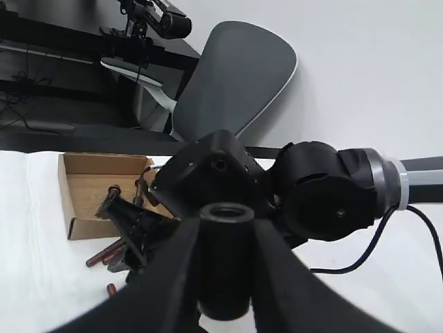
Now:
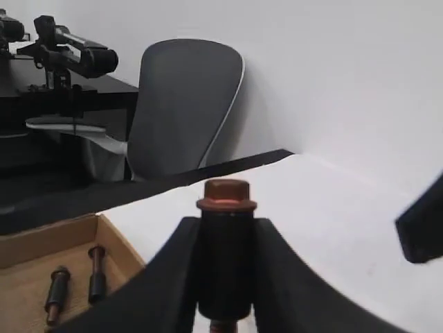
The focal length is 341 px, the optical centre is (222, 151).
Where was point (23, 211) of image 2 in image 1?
[95, 137]
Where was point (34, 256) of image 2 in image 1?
[100, 172]
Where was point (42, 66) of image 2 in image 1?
[125, 13]
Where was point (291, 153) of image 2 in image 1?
hidden
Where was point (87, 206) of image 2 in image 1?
[139, 148]
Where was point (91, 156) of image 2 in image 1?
[141, 101]
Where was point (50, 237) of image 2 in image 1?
[113, 163]
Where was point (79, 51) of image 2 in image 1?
[161, 12]
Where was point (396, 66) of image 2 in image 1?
[424, 111]
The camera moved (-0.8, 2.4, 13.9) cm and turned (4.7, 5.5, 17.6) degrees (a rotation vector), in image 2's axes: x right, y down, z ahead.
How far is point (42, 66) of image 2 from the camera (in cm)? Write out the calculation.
Same point in image 1: (125, 13)
Lens distortion: small
Without the rotation = (125, 13) rotated by (-4.7, -5.5, -17.6) degrees = (58, 80)
Shift in x = 58 - 42 = 16 px
Pixels from centre = 58 - 222 = -164 px
Depth = (focal length * move right - pixels from centre * move ahead) / shift = (341 * (-0.8) - (-164) * 13.9) / 16 = (-272.8 - (-2279.6)) / 16 = 2006.8 / 16 = 125.4 cm
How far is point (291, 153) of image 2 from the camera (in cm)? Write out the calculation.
Same point in image 1: hidden, so can't triangulate
Depth by eye ~ 92.1 cm
